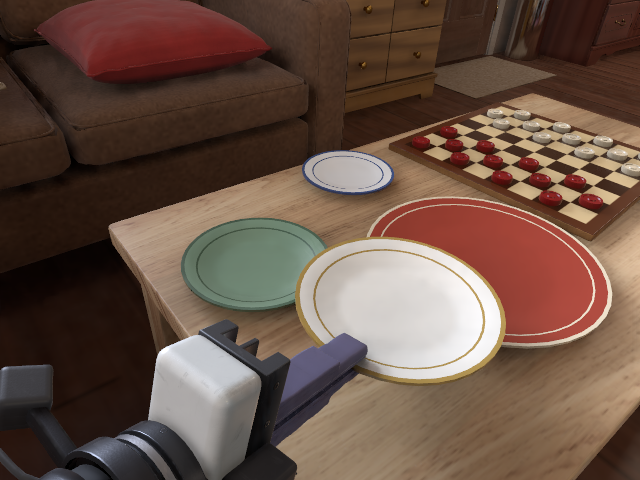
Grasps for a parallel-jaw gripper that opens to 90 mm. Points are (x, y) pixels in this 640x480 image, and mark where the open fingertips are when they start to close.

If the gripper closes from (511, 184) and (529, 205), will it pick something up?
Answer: No

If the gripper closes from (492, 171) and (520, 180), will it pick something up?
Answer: No

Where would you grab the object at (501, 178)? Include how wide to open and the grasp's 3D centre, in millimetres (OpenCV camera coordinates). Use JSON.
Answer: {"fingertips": [[484, 176], [518, 183]], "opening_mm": 52, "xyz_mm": [282, -94, 745]}

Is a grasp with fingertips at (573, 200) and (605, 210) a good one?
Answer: Yes

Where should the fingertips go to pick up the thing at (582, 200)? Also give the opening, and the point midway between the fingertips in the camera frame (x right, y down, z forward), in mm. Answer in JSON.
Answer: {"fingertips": [[571, 193], [610, 213]], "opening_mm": 62, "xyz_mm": [392, -53, 696]}

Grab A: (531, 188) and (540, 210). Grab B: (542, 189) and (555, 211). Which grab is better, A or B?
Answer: B

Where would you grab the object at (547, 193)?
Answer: [[531, 195], [569, 205]]

